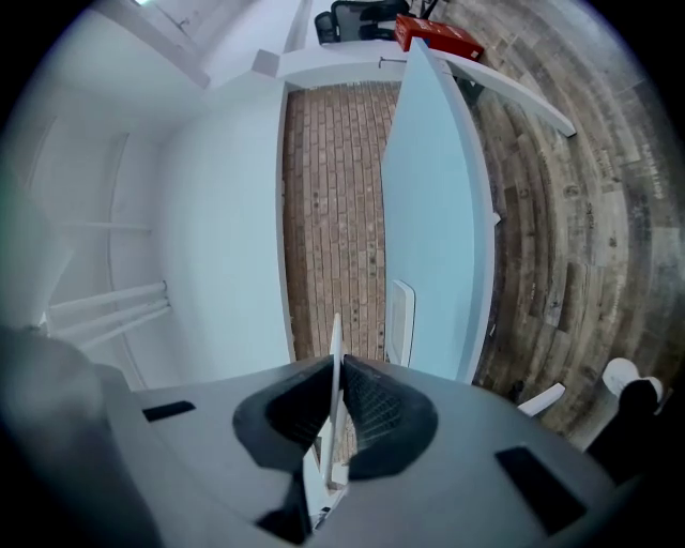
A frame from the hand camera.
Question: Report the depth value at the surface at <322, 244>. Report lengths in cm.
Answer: 105.3

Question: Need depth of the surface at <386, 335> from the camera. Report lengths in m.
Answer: 1.038

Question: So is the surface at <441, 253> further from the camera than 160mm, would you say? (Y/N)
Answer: Y

